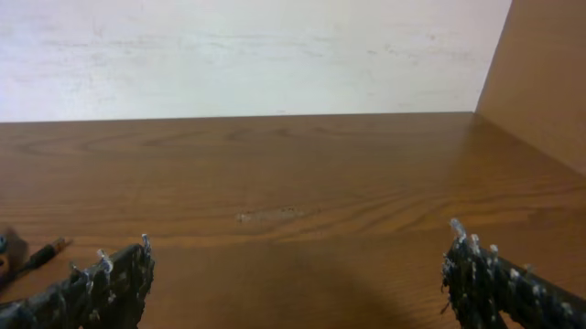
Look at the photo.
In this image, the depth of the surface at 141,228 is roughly 33.4cm.
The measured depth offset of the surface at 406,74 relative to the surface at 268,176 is 19.0cm.
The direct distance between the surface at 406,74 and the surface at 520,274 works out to 61.9cm.
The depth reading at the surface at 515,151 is 52.9cm.
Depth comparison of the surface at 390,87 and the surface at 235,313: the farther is the surface at 390,87.
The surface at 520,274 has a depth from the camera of 6.9cm.
